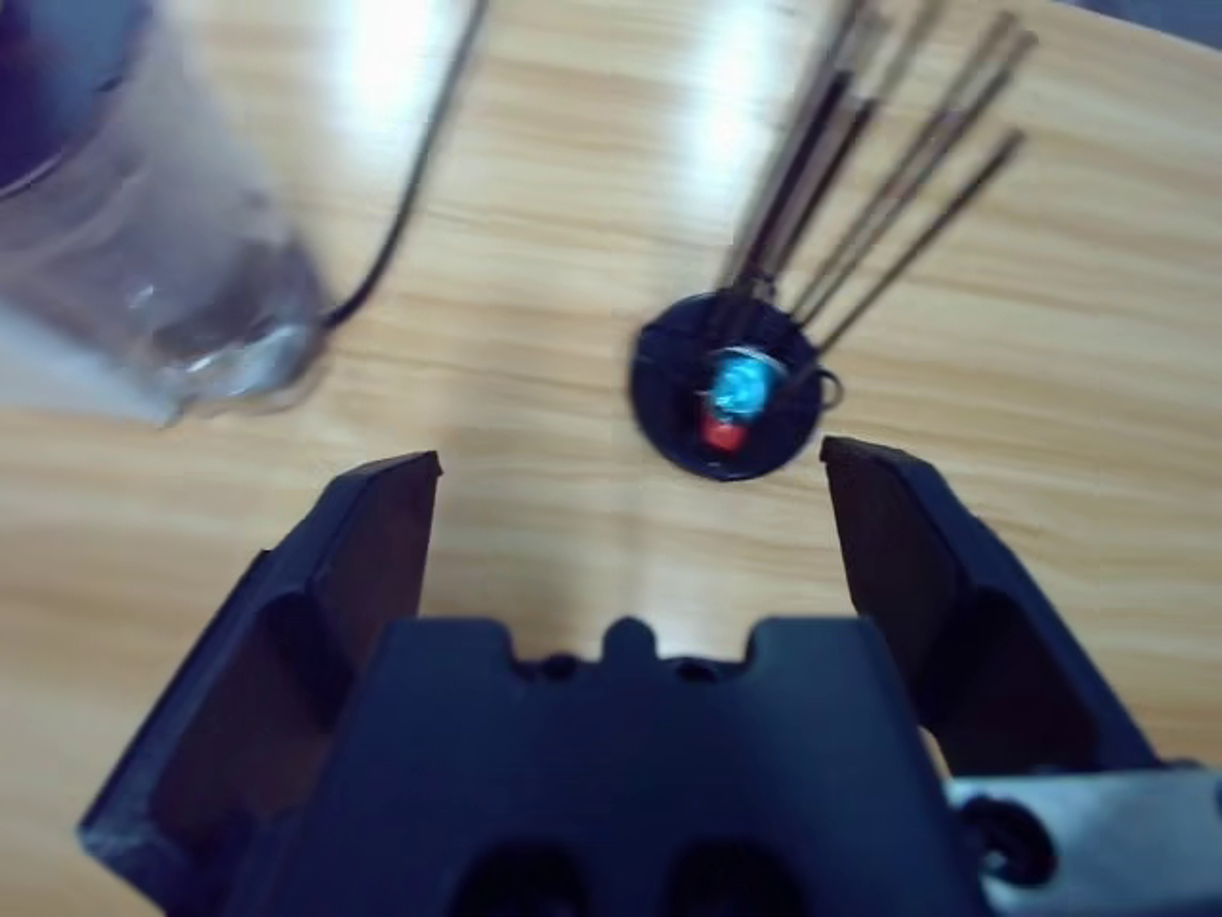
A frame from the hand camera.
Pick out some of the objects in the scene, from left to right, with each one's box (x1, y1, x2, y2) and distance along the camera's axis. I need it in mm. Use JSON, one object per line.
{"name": "clear plastic bottle", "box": [0, 0, 328, 418], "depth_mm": 174}
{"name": "black cable", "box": [323, 0, 489, 329], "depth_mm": 346}
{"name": "black round holder", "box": [630, 292, 842, 481], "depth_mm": 313}
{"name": "blue and red object", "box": [701, 346, 789, 453], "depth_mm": 248}
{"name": "thin metal rod", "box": [789, 13, 1018, 323], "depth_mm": 405}
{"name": "thin metal rod", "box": [790, 130, 1025, 388], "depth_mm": 381}
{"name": "thin metal rod", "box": [794, 32, 1035, 332], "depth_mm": 378}

